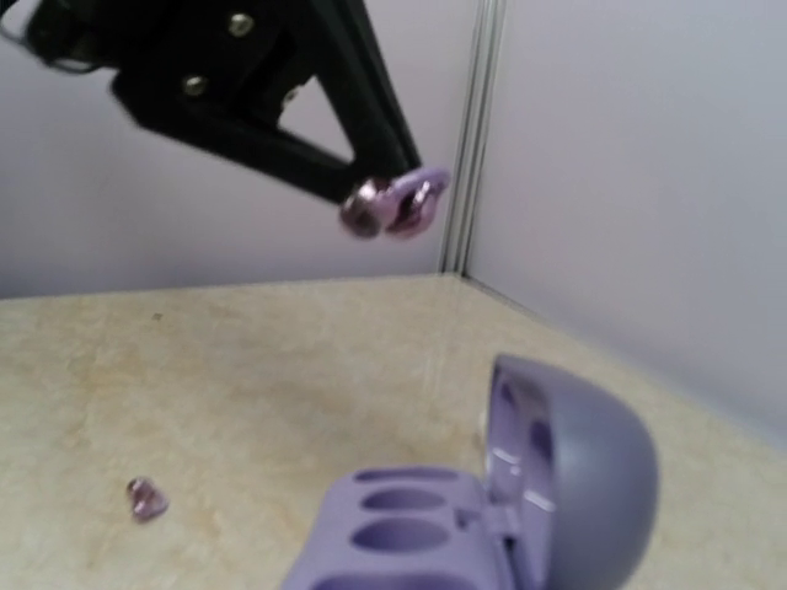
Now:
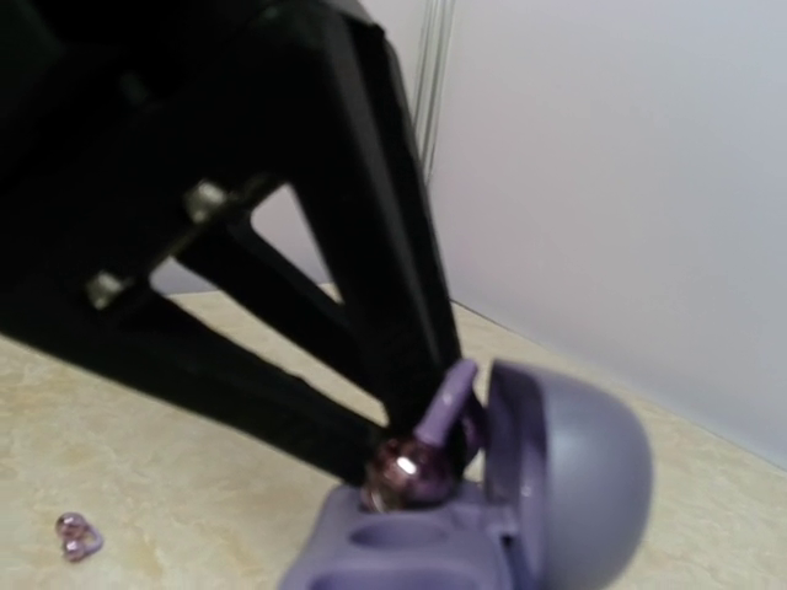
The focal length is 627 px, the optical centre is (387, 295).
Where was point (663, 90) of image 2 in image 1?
[703, 97]
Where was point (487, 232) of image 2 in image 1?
[534, 232]
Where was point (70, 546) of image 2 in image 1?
[138, 508]
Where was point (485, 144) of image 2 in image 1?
[533, 146]
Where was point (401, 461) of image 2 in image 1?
moved
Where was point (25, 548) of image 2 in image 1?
[98, 508]
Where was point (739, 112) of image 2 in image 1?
[776, 119]
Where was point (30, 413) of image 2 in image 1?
[102, 391]
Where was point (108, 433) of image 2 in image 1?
[173, 411]
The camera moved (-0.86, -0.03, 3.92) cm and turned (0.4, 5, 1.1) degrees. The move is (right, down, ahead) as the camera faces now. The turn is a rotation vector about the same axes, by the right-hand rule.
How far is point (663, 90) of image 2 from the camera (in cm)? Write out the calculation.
In image 1: (703, 97)
Lens distortion: too large to triangulate
Estimated depth ≈ 64.1 cm
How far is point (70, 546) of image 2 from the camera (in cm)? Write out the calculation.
In image 1: (138, 508)
Lens distortion: too large to triangulate
Estimated depth ≈ 31.5 cm
